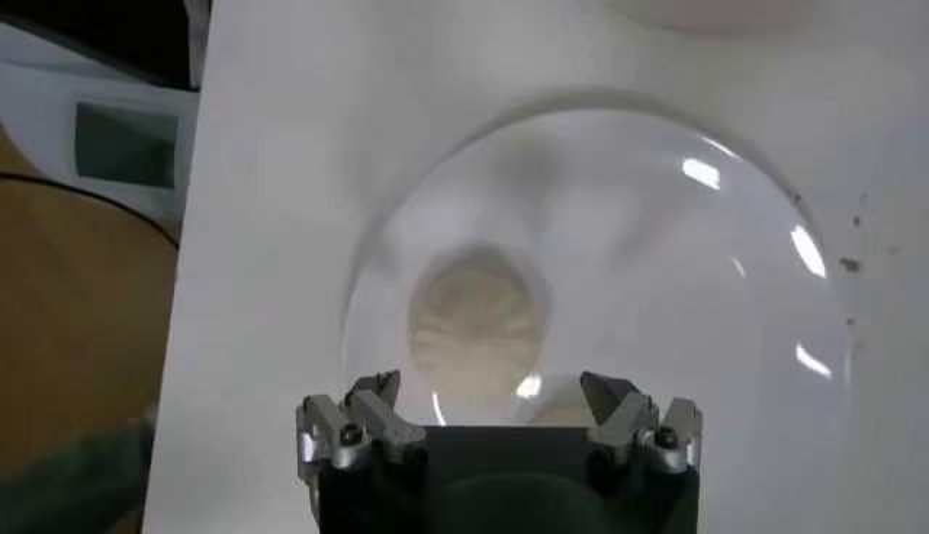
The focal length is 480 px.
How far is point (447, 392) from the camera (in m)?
0.282
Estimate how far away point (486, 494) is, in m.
0.132
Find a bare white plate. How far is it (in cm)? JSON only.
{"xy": [653, 235], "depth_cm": 31.2}
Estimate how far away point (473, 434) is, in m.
0.164
